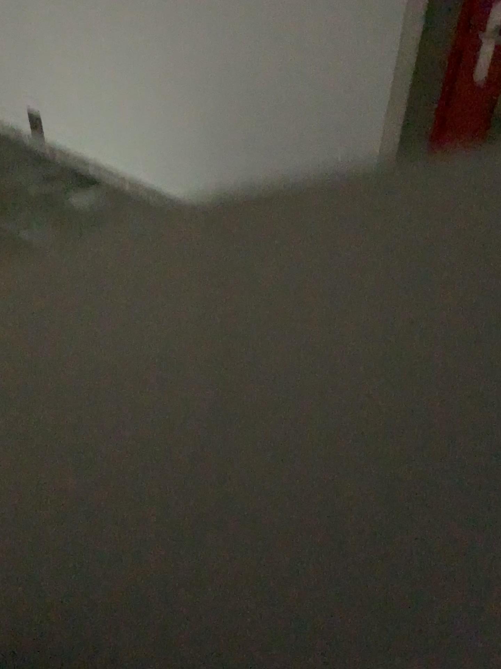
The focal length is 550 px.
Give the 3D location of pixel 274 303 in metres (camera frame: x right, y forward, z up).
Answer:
(0.10, 2.27, 0.10)

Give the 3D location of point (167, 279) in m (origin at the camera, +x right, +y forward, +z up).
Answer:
(-0.35, 2.36, 0.20)

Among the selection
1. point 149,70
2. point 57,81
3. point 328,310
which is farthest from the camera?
point 57,81

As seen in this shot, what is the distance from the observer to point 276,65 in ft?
6.76

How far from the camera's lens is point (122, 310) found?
2.19m

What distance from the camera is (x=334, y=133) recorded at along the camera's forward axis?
80.4 inches

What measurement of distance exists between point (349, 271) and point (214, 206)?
776 millimetres

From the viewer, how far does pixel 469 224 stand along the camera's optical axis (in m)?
2.02

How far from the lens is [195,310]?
7.24 feet

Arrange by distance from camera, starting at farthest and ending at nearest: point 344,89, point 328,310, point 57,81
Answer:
point 57,81 > point 328,310 > point 344,89

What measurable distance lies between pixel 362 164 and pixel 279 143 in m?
0.39

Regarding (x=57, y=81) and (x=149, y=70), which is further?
(x=57, y=81)

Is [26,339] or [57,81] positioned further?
[57,81]

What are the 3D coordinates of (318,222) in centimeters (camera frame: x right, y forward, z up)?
(29, 230, 44)

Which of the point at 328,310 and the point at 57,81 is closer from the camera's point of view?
the point at 328,310

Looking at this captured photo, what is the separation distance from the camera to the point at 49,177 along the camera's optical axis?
307 cm

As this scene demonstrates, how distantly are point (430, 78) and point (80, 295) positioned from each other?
153 centimetres

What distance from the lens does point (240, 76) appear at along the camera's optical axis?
2.19 metres

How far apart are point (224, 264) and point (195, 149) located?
1.89 feet

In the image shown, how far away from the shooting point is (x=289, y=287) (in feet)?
7.68

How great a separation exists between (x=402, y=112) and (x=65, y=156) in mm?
2105

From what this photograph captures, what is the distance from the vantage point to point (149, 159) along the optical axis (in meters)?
2.82

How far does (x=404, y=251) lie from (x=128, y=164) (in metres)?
1.57
